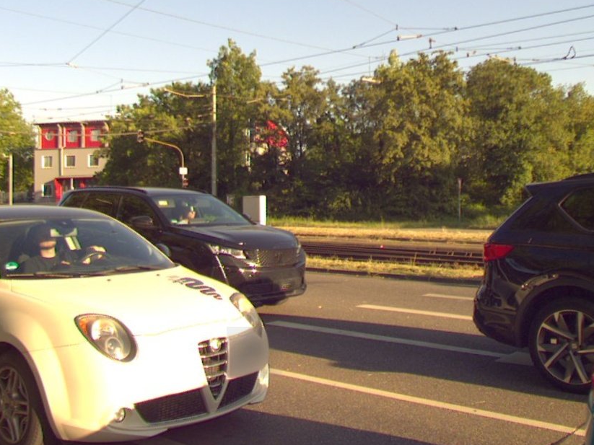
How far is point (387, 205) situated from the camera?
48.5 meters

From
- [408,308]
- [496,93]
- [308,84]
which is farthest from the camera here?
[308,84]

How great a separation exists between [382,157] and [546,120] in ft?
36.0

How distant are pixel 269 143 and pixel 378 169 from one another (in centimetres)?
1051

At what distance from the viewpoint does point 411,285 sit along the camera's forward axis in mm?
12796

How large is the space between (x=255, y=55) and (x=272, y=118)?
9.85 m

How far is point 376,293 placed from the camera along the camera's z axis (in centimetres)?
1168

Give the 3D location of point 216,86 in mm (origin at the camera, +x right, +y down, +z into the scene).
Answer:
(-6731, -11123, 60300)

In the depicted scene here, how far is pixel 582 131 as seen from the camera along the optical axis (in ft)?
194

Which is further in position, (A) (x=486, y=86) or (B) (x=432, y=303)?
(A) (x=486, y=86)

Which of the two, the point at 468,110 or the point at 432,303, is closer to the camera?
the point at 432,303

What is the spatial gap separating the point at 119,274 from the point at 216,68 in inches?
2352

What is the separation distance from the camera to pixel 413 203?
158 ft

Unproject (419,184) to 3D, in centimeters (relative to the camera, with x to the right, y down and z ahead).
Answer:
(896, -266, 5228)

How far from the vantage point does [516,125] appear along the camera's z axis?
159 feet

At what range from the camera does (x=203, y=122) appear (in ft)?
211

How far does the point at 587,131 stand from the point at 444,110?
19.1m

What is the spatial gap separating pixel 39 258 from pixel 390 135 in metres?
42.1

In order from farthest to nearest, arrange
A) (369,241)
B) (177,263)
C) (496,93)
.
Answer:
(496,93) → (369,241) → (177,263)

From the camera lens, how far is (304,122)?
5696 cm

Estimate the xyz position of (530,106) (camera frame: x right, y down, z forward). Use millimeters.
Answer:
(15536, -7515, 47466)

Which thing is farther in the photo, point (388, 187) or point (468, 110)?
point (388, 187)

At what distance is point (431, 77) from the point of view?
4724cm
